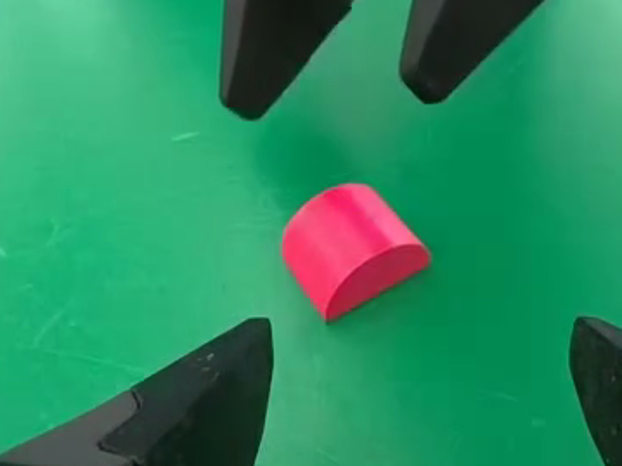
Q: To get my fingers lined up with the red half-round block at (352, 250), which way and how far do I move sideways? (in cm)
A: From here, 1.5 centimetres to the left.
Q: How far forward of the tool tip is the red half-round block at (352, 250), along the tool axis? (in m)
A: 0.052 metres forward.
